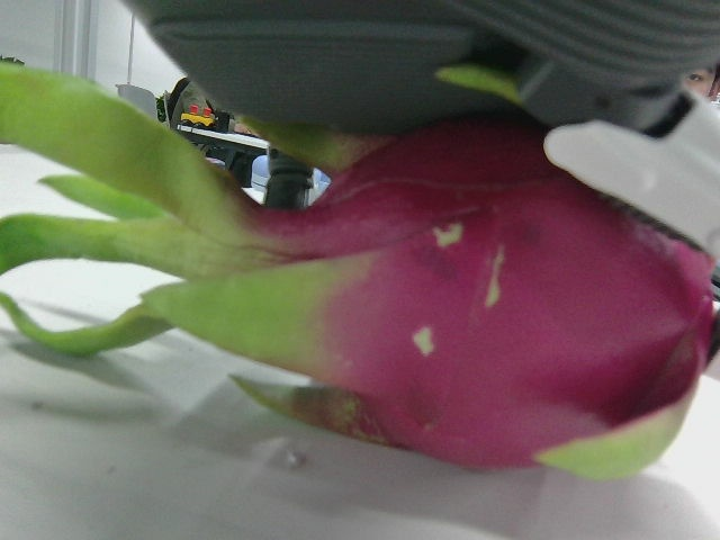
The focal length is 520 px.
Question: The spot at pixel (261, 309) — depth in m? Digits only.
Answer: 0.169

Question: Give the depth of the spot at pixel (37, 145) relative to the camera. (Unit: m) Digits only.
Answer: 0.175

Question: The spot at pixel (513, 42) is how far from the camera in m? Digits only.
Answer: 0.091

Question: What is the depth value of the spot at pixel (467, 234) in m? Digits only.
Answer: 0.156

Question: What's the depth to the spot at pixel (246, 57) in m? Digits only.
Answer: 0.105

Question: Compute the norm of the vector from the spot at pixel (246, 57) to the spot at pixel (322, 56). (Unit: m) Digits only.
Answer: 0.016

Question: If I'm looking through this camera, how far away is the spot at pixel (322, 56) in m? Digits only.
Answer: 0.102

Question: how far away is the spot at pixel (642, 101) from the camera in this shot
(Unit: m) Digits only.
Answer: 0.097

